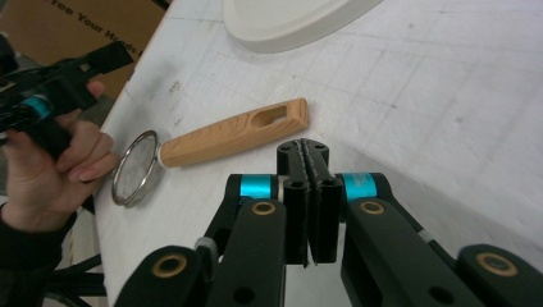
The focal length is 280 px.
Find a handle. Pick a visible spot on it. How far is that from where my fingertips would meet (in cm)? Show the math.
Where the fingertips would meet: pixel (293, 169), depth ~ 11.2 cm
Handle: pixel (247, 131), depth ~ 15.1 cm
Ahead = object depth - fingertip depth = 15.1 - 11.2 = 3.9 cm
Right of the fingertips ~ -2.2 cm
Down from the fingertips ~ -1.8 cm
Distance = sqrt(ahead**2 + right**2 + down**2) = sqrt(3.9**2 + (-2.2)**2 + (-1.8)**2) = 4.8 cm
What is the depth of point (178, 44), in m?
0.33
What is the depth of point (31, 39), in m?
1.39
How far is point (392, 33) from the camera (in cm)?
12.9
